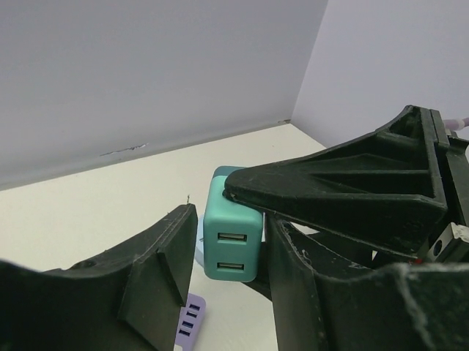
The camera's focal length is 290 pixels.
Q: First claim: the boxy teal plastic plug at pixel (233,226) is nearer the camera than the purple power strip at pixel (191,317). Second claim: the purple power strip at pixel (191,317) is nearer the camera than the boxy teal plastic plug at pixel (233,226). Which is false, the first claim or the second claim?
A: The second claim
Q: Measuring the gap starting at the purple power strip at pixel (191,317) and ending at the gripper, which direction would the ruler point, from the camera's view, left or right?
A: Right
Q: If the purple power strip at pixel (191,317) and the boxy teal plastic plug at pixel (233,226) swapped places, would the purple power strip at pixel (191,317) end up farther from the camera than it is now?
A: No
